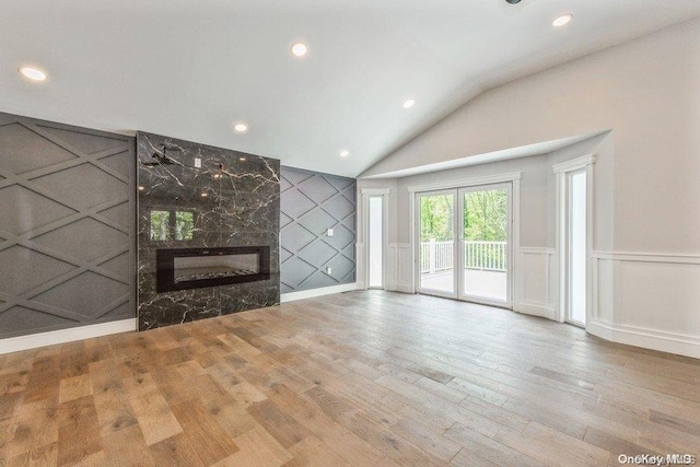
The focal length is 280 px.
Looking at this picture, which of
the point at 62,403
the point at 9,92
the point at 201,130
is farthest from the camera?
the point at 201,130

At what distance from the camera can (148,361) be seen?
2682mm

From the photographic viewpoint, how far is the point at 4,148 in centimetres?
290

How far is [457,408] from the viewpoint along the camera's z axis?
1.94m

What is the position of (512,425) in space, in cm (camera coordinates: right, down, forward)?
(101, 120, 177)

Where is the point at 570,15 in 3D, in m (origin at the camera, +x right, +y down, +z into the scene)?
(2.08, -2.05, 2.68)

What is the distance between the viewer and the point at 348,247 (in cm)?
601

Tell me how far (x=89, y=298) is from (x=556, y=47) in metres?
5.97

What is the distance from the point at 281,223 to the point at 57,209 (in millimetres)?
2762

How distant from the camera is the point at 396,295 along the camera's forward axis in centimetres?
545

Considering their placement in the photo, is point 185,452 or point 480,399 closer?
point 185,452

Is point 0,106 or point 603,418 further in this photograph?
point 0,106

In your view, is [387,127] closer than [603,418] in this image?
No

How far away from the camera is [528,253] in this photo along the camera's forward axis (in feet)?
14.1

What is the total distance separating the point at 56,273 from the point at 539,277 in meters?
6.11

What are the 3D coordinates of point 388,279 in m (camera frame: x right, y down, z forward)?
(0.81, 0.96, 5.96)

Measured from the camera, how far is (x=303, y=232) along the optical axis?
17.4ft

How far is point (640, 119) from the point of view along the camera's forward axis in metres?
2.94

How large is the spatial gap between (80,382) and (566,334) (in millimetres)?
4865

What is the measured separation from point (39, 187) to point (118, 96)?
1.31 meters

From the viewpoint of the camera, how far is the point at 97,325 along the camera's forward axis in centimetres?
334

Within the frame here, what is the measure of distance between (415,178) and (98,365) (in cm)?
520

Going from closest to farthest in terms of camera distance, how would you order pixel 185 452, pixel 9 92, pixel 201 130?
1. pixel 185 452
2. pixel 9 92
3. pixel 201 130
